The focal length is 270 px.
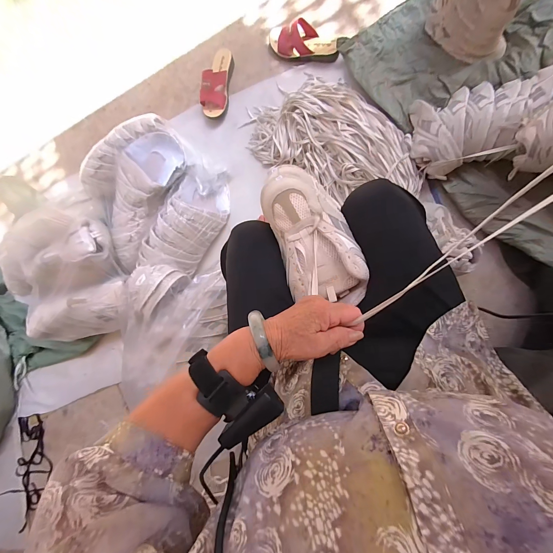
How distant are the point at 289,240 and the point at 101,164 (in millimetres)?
766

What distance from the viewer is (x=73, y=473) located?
21.7cm

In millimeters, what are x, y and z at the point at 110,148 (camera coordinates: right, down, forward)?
(-497, -382, 800)

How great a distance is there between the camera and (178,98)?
954 millimetres

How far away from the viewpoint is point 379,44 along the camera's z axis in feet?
2.66

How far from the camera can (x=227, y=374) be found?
253 mm

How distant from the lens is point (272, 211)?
1.273 ft

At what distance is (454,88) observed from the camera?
75.7cm

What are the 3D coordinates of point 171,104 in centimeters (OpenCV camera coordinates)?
(-37.1, -61.2, 95.0)

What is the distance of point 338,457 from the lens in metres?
0.19

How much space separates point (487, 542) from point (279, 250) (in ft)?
1.15

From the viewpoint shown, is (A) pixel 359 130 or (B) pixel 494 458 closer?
(B) pixel 494 458

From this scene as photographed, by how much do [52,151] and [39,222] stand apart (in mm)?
453

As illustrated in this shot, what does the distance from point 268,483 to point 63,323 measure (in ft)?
2.79

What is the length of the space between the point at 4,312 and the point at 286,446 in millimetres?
1286

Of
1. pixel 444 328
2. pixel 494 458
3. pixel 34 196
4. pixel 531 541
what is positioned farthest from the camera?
pixel 34 196

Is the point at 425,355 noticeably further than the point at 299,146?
No

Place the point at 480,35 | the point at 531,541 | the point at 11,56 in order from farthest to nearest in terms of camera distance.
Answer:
the point at 11,56, the point at 480,35, the point at 531,541

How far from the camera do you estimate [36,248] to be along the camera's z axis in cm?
76.1

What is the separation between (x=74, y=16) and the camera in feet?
4.37

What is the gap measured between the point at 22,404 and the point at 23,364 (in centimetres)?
15.7

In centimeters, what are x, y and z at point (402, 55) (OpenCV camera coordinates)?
(38.5, -67.6, 82.0)

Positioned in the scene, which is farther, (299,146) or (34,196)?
(34,196)
